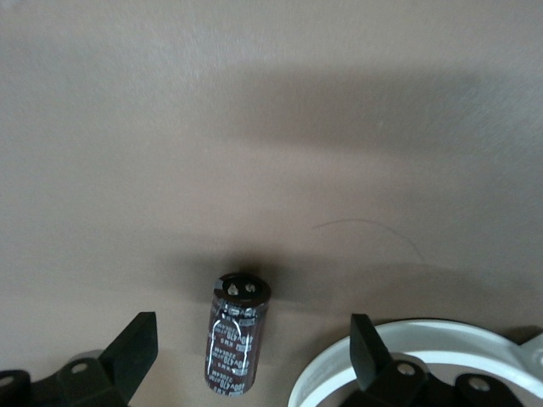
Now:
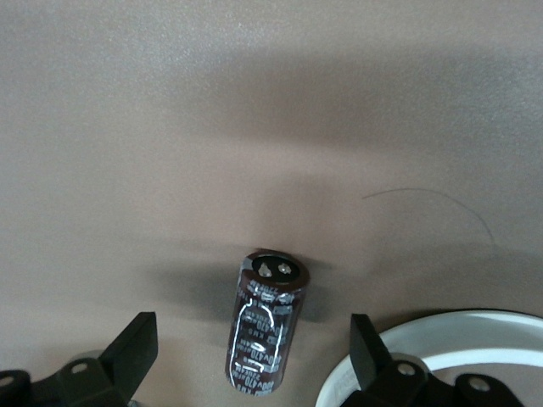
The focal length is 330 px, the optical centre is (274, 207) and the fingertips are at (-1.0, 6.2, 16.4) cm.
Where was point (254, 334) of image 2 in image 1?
[225, 342]
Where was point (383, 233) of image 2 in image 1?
[332, 256]
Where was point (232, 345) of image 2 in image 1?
[209, 353]
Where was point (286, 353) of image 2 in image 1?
[254, 358]
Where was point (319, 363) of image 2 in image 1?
[288, 367]
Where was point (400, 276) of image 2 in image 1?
[349, 292]
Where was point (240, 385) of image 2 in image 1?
[216, 387]
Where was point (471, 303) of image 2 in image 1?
[411, 314]
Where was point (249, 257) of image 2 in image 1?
[221, 278]
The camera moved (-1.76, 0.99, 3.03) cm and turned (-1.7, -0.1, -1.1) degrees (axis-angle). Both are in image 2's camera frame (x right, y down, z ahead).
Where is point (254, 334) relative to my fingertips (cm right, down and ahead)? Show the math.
Match in image 1: (225, 342)
Lens distortion: small
Corrected for the turn = (225, 342) rotated by (1.7, 0.1, 1.1) degrees = (224, 330)
Shift in x = 224 - 254 = -30 px
Pixels from centre = 224 - 274 = -50 px
Depth = (focal length * move right - pixels from centre * move ahead) / shift = (330 * (-1.76) - (-50) * 3.03) / (-30) = (-580.8 - (-151.5)) / (-30) = -429.3 / (-30) = 14.3 cm
Right of the camera = (x - centre x) * depth / focal length = (254 - 274) * 14.3 / 330 = -0.9 cm
Down from the camera = (y - centre y) * depth / focal length = (334 - 207) * 14.3 / 330 = 5.5 cm
Offset = (right, down, depth) - fingertips = (-0.9, 5.5, 14.3) - (-1.0, 6.2, 16.4) = (0.1, -0.7, -2.1) cm
Between the fingers? yes
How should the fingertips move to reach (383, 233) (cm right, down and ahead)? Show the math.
Match in image 1: (332, 256)
Lens distortion: small
Corrected for the turn = (332, 256) rotated by (1.7, 0.1, 1.1) degrees = (332, 247)
Shift in x = 332 - 383 = -51 px
Pixels from centre = 332 - 274 = 58 px
Depth = (focal length * move right - pixels from centre * move ahead) / shift = (330 * (-1.76) - 58 * 3.03) / (-51) = (-580.8 - 175.74) / (-51) = -756.54 / (-51) = 14.8 cm
Right of the camera = (x - centre x) * depth / focal length = (383 - 274) * 14.8 / 330 = 4.9 cm
Down from the camera = (y - centre y) * depth / focal length = (233 - 207) * 14.8 / 330 = 1.2 cm
Offset = (right, down, depth) - fingertips = (4.9, 1.2, 14.8) - (-1.0, 6.2, 16.4) = (5.9, -5.0, -1.6) cm
Between the fingers? no
